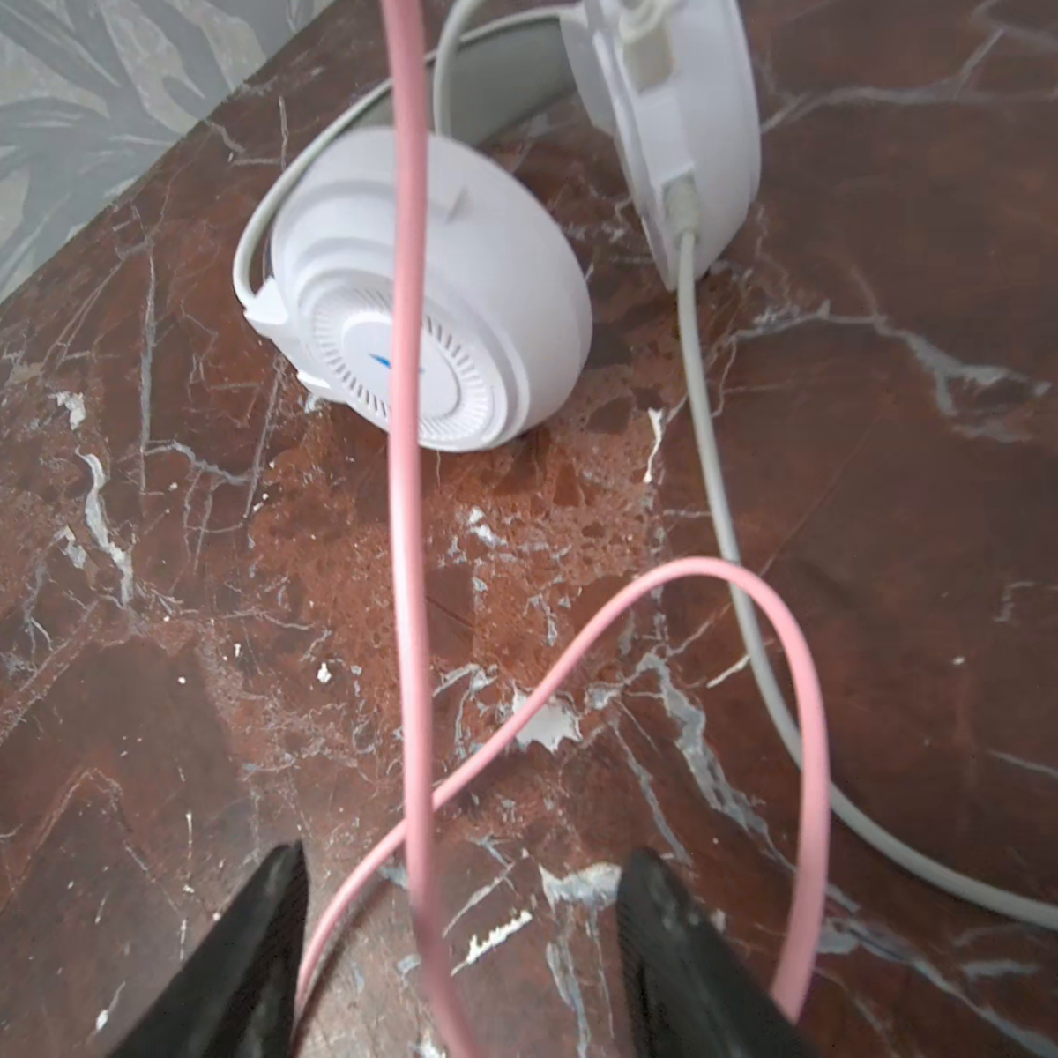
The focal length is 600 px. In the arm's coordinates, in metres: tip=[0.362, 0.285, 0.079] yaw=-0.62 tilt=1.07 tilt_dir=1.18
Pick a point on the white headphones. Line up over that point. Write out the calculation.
White headphones: at (655, 63)
Spot straight below the gripper: (554, 894)
Gap right in the image ≈ 0.062 m
Gap up in the image ≈ 0.157 m
Image right, in the arm's axes = (cos(yaw), sin(yaw)) = (cos(-0.62), sin(-0.62)) = (0.814, -0.581)
Image up, in the arm's axes = (-sin(yaw), cos(yaw)) = (0.581, 0.814)
Move = gap right × image right + gap up × image up = 0.062 × (0.814, -0.581) + 0.157 × (0.581, 0.814) = (0.142, 0.092) m
Goal = tip + move = (0.362, 0.285) + (0.142, 0.092) = (0.504, 0.377) m
Distance to move = √(0.142² + 0.092²) = 0.169 m
Lined up before the move (within 0.02 m)? 0.169 ≥ 0.02, so no
